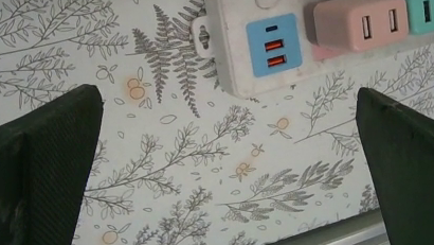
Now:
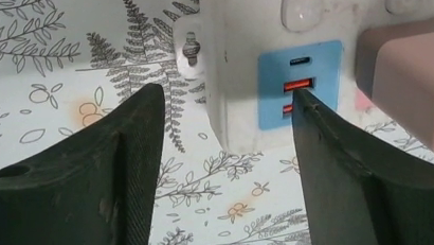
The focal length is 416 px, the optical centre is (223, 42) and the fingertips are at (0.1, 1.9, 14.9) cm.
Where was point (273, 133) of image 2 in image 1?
[264, 79]
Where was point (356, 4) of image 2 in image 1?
out of view
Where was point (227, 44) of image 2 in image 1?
[226, 18]
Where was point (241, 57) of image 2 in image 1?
[236, 26]
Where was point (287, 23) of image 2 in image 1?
[259, 3]
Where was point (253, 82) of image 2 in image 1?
[245, 42]
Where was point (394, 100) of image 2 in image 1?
[327, 34]
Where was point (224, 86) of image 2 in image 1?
[228, 46]
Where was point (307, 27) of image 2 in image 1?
[271, 4]
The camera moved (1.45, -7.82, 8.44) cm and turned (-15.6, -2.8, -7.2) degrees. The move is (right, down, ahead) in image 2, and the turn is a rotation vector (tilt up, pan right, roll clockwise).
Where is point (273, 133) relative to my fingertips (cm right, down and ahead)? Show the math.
Match in image 1: (264, 79)
Lens distortion: small
Without the rotation = (264, 79) rotated by (15.6, 2.8, 7.2) degrees = (287, -29)
Shift in y = -29 - 133 = -162 px
Pixels from centre = -29 - 42 = -71 px
Depth = (focal length × move down - pixels from centre × move ahead) / shift = (416 × (-7.82) - (-71) × 8.44) / (-162) = (-3253.12 - (-599.24)) / (-162) = -2653.88 / (-162) = 16.4 cm
Right of the camera = (x - centre x) × depth / focal length = (273 - 223) × 16.4 / 416 = 2.0 cm
Down from the camera = (y - centre y) × depth / focal length = (133 - 42) × 16.4 / 416 = 3.6 cm
Offset = (right, down, depth) - fingertips = (2.0, 3.6, 16.4) - (0.1, 1.9, 14.9) = (1.9, 1.7, 1.5) cm
If I closed now, would that point be between the fingertips? no
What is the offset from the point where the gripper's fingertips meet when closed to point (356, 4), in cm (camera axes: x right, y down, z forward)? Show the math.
Match in image 1: out of view, so can't triangulate
Depth ≈ 14.9 cm
Right of the camera = (x - centre x) × depth / focal length = (356 - 223) × 14.9 / 416 = 4.8 cm
Down from the camera = (y - centre y) × depth / focal length = (4 - 42) × 14.9 / 416 = -1.4 cm
Offset = (right, down, depth) - fingertips = (4.8, -1.4, 14.9) - (0.1, 1.9, 14.9) = (4.7, -3.3, 0.0) cm
If I closed now, would that point be between the fingertips? no
